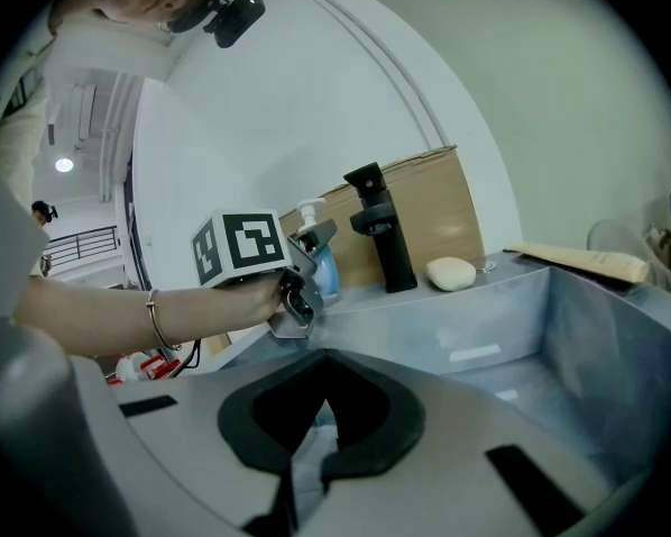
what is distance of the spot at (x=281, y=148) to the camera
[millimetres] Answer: 379
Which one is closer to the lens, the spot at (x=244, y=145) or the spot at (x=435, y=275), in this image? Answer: spot at (x=435, y=275)
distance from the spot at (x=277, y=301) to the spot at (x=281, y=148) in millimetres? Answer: 410
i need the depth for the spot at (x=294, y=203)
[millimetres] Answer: 400
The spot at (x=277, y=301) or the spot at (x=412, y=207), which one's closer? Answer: spot at (x=277, y=301)
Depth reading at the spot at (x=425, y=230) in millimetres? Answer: 274
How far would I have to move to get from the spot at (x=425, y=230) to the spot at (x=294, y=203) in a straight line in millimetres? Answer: 304
